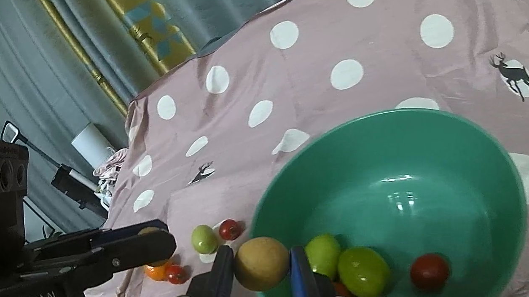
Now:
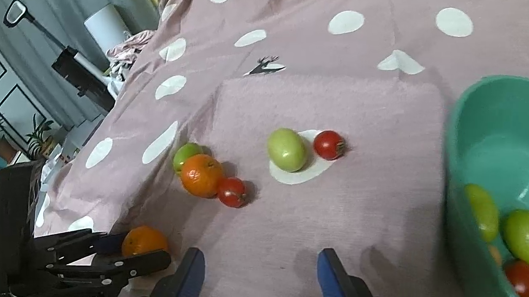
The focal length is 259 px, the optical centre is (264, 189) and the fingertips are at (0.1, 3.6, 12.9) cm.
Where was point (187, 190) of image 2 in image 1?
[150, 278]
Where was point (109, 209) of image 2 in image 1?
out of view
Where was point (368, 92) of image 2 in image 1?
[257, 180]
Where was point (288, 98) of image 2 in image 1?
[211, 199]
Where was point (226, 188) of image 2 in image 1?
[169, 272]
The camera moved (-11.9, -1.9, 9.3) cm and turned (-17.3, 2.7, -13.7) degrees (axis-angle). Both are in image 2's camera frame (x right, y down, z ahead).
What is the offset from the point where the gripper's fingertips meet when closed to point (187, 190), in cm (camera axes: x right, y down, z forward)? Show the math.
Same point in image 1: (150, 278)
Lens distortion: too large to triangulate
Depth ~ 25.1 cm
Right of the camera ~ -7.7 cm
Down from the camera ~ 0.1 cm
Offset = (right, down, depth) - fingertips = (-7.7, 0.1, 25.1) - (0.1, 3.6, 12.9) = (-7.8, -3.5, 12.2) cm
Would closing now pinch that exact spot? no
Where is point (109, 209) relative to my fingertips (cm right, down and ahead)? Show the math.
Same point in image 1: out of view, so can't triangulate
Depth ~ 28.8 cm
Right of the camera ~ -19.8 cm
Down from the camera ~ 2.6 cm
Offset = (right, down, depth) - fingertips = (-19.8, 2.6, 28.8) - (0.1, 3.6, 12.9) = (-19.9, -1.0, 15.9) cm
Would closing now pinch that exact spot? no
